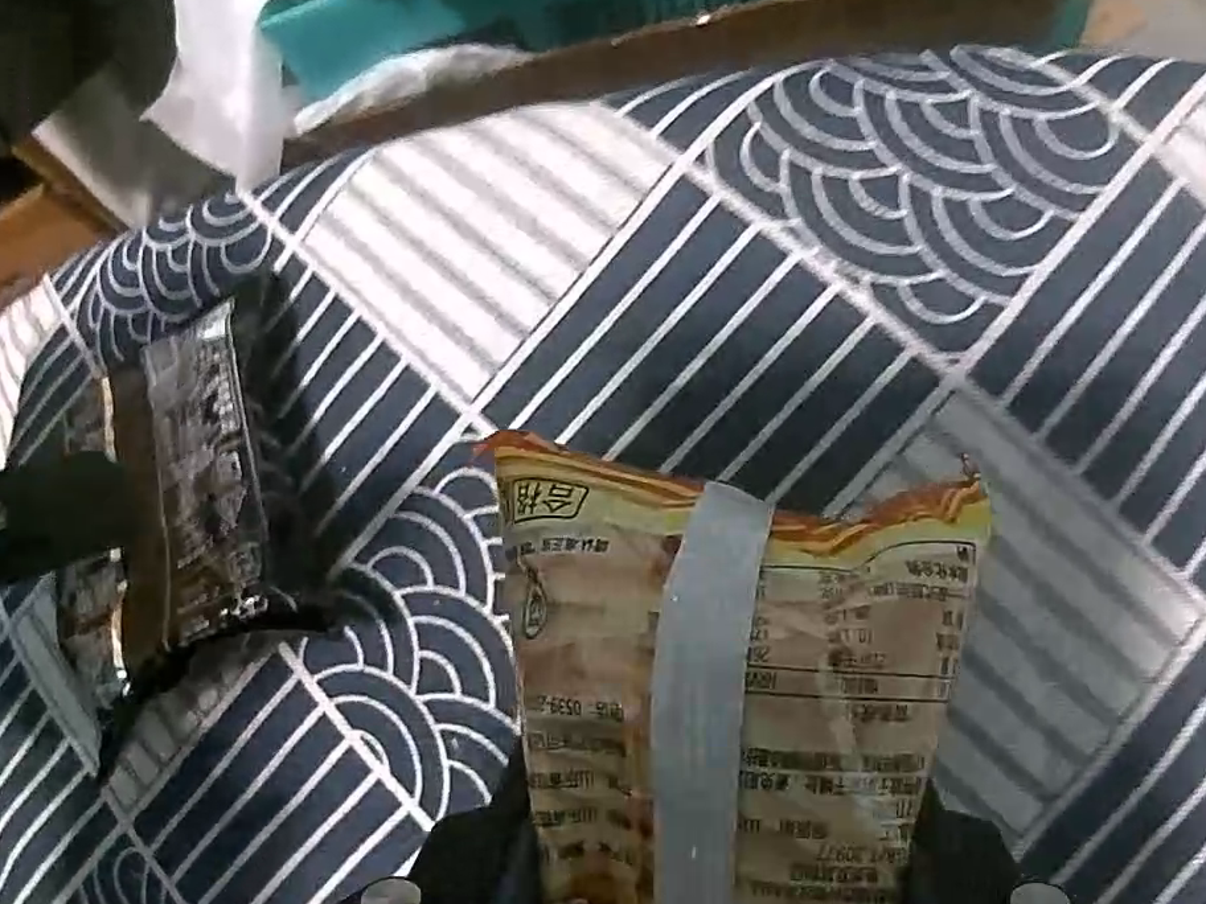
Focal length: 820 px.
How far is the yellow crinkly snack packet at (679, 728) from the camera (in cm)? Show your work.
Physical size ≈ 4.7 cm
Endpoints: (521, 714), (933, 753)
Size in the image = √((933 - 521)² + (753 - 714)²) = 414 px
Depth = focal length × physical size / size in the image = 820 × 4.7 / 414 = 9.3 cm
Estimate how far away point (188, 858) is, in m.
0.162
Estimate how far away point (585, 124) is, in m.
0.167
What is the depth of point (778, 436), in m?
0.162
